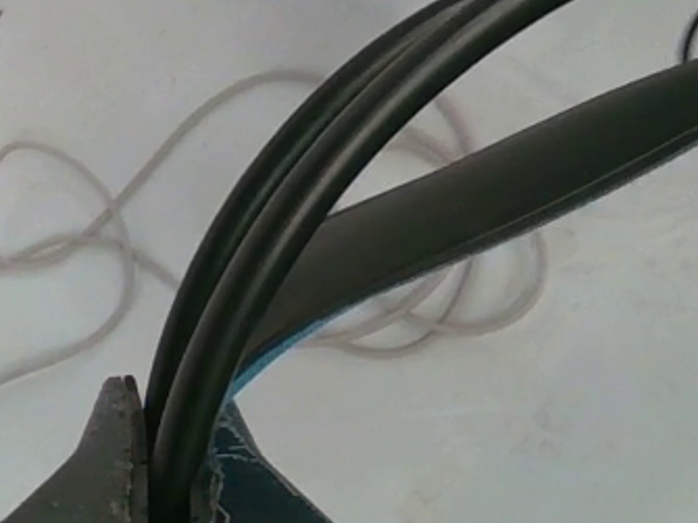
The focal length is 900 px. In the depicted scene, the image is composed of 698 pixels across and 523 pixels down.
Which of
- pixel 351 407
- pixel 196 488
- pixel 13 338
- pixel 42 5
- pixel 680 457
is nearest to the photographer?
pixel 196 488

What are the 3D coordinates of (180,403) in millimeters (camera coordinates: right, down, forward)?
(-19, 16, 100)

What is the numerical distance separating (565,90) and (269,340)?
1.179ft

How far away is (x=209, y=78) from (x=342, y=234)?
1.331ft

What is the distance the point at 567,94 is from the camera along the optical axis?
0.440 metres

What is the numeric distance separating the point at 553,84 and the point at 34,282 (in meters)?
0.295

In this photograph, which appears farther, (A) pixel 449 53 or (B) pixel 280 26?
(B) pixel 280 26

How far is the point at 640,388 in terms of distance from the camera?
39.8cm

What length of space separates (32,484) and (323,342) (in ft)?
0.592

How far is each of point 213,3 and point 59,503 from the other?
459 millimetres

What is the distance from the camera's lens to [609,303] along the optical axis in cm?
41.0

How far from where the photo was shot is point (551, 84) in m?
0.443

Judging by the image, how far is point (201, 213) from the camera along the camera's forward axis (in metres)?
0.477

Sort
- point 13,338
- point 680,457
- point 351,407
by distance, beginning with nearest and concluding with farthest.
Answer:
point 680,457 < point 351,407 < point 13,338

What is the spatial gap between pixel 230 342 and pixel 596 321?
332mm

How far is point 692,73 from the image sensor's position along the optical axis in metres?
0.120

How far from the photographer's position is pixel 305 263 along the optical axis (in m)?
0.111

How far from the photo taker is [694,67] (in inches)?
4.74

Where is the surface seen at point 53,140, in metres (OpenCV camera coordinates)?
(-0.178, -0.073, 0.518)

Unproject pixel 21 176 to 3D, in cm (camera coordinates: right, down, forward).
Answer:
(-19.8, -5.2, 51.8)

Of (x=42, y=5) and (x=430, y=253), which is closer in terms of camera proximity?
(x=430, y=253)

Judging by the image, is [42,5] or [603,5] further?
[42,5]

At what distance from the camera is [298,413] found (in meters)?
0.434
